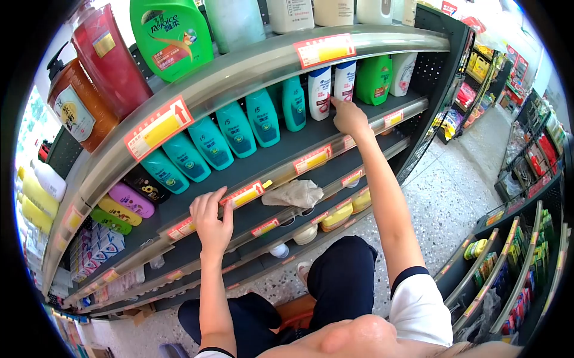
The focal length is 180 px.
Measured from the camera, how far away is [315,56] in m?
0.197

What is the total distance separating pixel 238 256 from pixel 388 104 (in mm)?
878

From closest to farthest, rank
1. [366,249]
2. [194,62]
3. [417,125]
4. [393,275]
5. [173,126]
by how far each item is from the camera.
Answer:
[173,126] < [194,62] < [393,275] < [366,249] < [417,125]

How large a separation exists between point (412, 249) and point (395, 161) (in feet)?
2.101

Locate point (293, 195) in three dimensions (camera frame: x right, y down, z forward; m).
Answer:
(-0.006, 0.043, 0.561)

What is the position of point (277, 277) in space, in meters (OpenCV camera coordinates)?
(-0.127, 0.679, 1.172)

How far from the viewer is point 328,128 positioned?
468 millimetres

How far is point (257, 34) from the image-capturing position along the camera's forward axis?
0.216 meters

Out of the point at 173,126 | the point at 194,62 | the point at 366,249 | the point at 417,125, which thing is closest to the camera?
the point at 173,126

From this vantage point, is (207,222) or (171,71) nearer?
(171,71)

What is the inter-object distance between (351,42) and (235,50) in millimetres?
175

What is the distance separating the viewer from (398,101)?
0.499 meters

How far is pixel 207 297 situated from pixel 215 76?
15.59 inches

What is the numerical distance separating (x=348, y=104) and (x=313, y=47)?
0.202 metres

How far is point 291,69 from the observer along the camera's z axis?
0.649 feet

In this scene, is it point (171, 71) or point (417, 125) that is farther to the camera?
point (417, 125)

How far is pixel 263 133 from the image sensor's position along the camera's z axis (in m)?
0.381

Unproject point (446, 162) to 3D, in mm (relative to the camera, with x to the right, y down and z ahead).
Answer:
(1639, -208, 1489)

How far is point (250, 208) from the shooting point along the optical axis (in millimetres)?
612

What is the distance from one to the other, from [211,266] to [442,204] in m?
1.822

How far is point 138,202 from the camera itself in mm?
326

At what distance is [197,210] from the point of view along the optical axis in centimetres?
30.4

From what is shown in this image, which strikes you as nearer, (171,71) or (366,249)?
(171,71)
